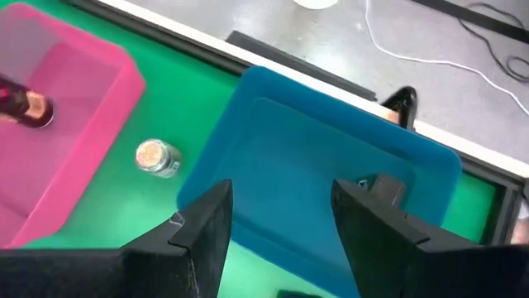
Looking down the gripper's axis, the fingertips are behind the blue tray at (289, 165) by 8.9 in.
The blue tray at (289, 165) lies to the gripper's right.
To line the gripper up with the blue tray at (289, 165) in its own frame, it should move 0.9 in to the right and 3.5 in down.
